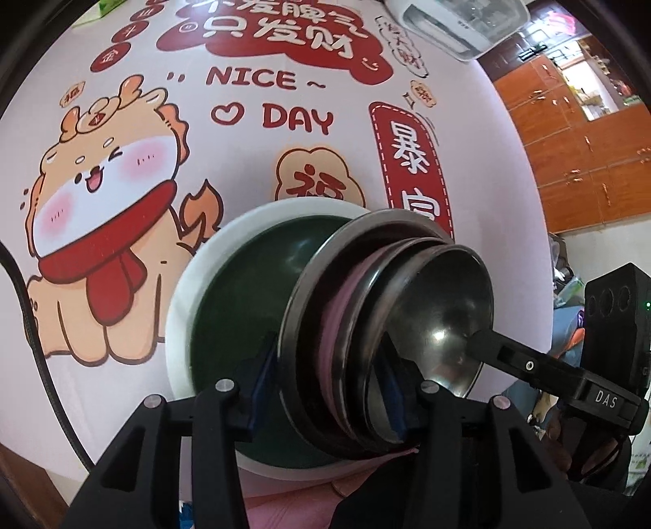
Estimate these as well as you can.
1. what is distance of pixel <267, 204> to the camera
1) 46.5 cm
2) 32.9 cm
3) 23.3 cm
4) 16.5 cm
4
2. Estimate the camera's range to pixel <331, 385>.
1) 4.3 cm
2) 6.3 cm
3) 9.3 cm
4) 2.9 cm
3
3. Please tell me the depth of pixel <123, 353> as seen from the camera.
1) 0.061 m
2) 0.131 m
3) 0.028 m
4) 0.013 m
2
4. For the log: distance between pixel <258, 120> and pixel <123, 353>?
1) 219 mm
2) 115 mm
1
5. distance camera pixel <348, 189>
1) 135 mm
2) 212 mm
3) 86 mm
2
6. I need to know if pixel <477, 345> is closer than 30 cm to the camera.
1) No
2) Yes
2
